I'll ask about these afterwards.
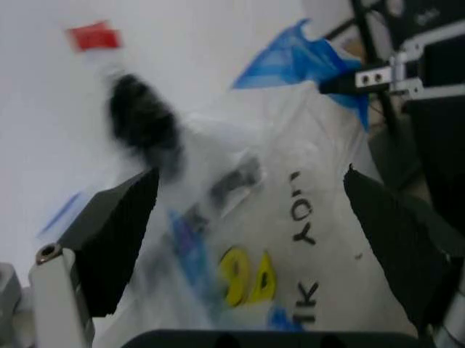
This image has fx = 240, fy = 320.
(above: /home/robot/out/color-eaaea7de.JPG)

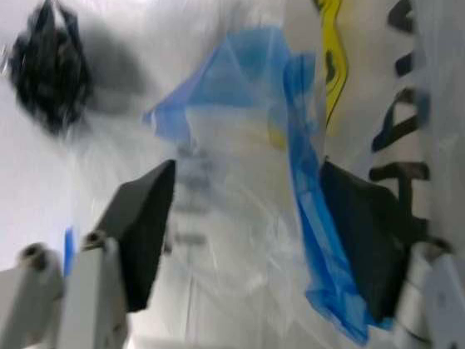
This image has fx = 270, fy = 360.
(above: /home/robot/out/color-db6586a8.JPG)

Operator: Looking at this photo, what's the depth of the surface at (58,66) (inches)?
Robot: about 8.8 inches
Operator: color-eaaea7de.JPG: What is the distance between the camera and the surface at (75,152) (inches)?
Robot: about 11.3 inches
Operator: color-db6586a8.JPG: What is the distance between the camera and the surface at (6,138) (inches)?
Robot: about 9.0 inches
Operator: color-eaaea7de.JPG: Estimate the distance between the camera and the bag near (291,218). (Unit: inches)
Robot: about 15.0 inches
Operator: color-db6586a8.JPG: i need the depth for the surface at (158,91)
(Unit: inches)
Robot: about 10.0 inches
